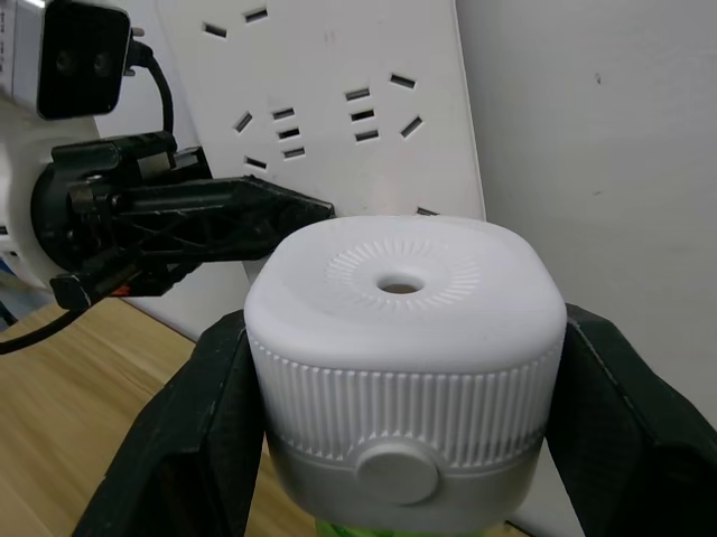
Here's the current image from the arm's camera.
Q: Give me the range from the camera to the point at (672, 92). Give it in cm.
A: That's 15.3 cm.
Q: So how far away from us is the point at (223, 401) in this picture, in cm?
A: The point at (223, 401) sits about 6.5 cm away.
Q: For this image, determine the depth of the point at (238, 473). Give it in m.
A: 0.069 m, roughly.
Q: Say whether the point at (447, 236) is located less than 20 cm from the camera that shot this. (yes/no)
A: yes
